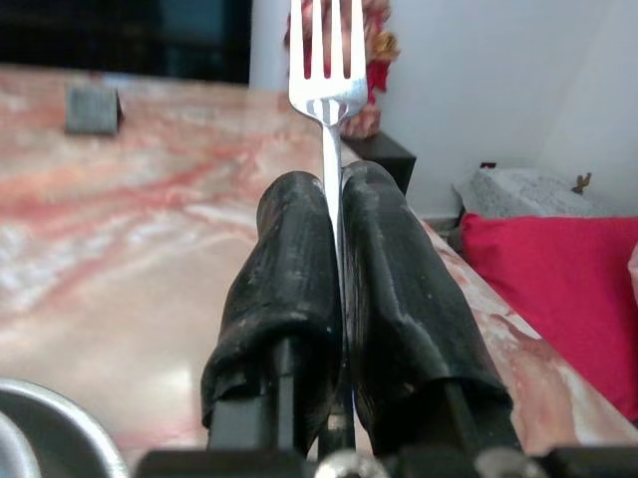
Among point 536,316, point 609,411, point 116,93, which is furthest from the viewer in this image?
point 536,316

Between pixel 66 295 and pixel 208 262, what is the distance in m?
0.100

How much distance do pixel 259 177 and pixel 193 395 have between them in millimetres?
298

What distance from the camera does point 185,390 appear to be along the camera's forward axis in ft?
0.736

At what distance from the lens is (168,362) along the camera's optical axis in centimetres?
23.9

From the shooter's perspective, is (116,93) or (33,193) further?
(116,93)

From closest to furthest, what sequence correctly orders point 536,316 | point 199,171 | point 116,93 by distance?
point 199,171
point 116,93
point 536,316

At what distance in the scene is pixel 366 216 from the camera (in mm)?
77

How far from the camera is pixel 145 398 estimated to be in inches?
8.52

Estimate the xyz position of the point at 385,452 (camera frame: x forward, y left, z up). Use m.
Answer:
(0.077, -0.013, -0.041)

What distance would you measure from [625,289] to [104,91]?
2.728ft

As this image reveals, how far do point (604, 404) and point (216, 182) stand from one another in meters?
0.394

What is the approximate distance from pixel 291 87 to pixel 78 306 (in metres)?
0.230

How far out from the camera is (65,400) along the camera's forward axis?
18.3 cm

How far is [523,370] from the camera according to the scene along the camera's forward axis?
28.8 cm

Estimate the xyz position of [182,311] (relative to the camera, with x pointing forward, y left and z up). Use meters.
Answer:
(0.276, 0.092, -0.051)

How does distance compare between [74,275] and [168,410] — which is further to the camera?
[74,275]

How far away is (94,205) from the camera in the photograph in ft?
1.224

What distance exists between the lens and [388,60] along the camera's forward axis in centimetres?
114.1

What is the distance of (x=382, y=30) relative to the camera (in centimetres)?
113.8

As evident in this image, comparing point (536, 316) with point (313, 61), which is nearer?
point (313, 61)

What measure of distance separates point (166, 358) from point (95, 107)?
409 mm

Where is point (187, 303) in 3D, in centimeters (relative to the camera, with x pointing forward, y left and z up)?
(28.3, 9.1, -4.7)
